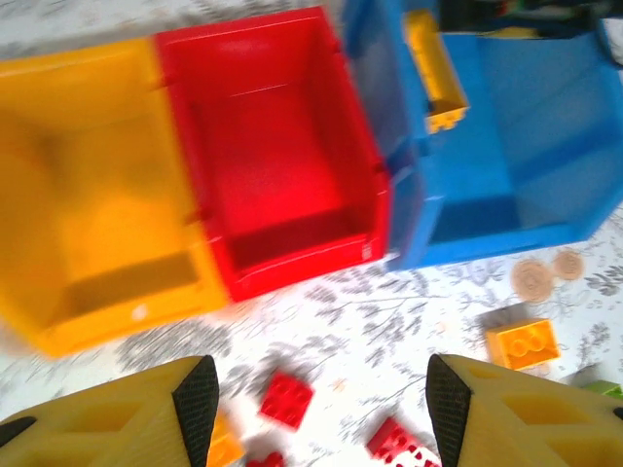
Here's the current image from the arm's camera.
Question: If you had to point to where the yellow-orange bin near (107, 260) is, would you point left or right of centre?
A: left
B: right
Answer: A

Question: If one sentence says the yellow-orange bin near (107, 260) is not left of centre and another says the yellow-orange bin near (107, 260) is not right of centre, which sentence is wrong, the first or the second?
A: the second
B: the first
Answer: B

